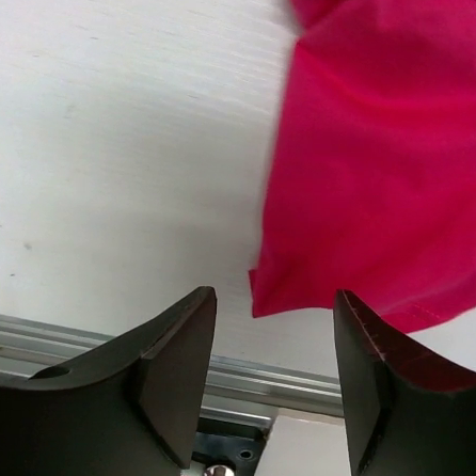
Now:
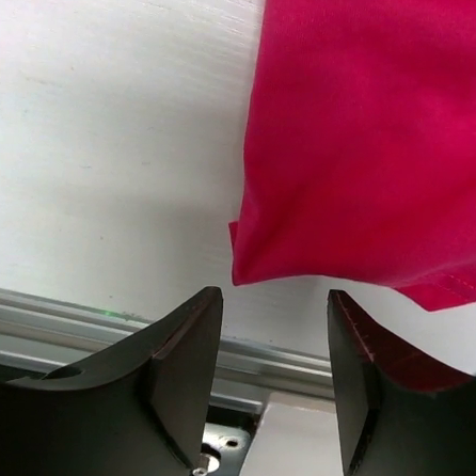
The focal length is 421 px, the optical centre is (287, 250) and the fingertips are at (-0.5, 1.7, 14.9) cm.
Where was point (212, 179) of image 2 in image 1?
[234, 237]
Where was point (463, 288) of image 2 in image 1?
[427, 315]
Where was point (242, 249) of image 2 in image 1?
[260, 290]
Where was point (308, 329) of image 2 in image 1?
[313, 353]
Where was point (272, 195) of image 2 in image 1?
[282, 249]
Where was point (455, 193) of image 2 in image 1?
[415, 247]
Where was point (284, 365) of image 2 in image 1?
[292, 386]
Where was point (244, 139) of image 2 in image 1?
[262, 209]
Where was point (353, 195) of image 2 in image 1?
[343, 249]
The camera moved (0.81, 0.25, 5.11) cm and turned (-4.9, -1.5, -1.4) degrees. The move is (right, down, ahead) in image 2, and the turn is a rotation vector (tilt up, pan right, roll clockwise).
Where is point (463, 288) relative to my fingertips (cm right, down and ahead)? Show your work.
Match in image 1: (427, 315)
Lens distortion: small
With the camera's turn undone = (427, 315) rotated by (4.9, 1.5, 1.4) degrees = (437, 282)
Disparity in x = 437 - 463 = -26 px
Pixels from centre = 437 - 287 = 150 px
Depth = (focal length * move right - pixels from centre * move ahead) / disparity = (421 * 0.81 - 150 * 5.11) / (-26) = (341.01 - 766.5) / (-26) = -425.49 / (-26) = 16.4 cm
Right of the camera = (x - centre x) * depth / focal length = (463 - 287) * 16.4 / 421 = 6.9 cm
Down from the camera = (y - centre y) * depth / focal length = (288 - 250) * 16.4 / 421 = 1.5 cm
Offset = (right, down, depth) - fingertips = (6.9, 1.5, 16.4) - (-0.5, 1.7, 14.9) = (7.4, -0.2, 1.5) cm
Between the fingers? no
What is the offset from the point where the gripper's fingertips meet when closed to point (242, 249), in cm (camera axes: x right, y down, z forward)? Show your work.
Match in image 1: (260, 290)
Lens distortion: small
With the camera's turn undone = (260, 290) rotated by (4.9, 1.5, 1.4) degrees = (271, 253)
Disparity in x = 271 - 242 = 29 px
Pixels from centre = 271 - 287 = -16 px
Depth = (focal length * move right - pixels from centre * move ahead) / disparity = (421 * 0.81 - (-16) * 5.11) / 29 = (341.01 - (-81.76)) / 29 = 422.77 / 29 = 14.6 cm
Right of the camera = (x - centre x) * depth / focal length = (242 - 287) * 14.6 / 421 = -1.6 cm
Down from the camera = (y - centre y) * depth / focal length = (249 - 250) * 14.6 / 421 = 0.0 cm
Offset = (right, down, depth) - fingertips = (-1.6, 0.0, 14.6) - (-0.5, 1.7, 14.9) = (-1.1, -1.7, -0.3) cm
Between the fingers? maybe
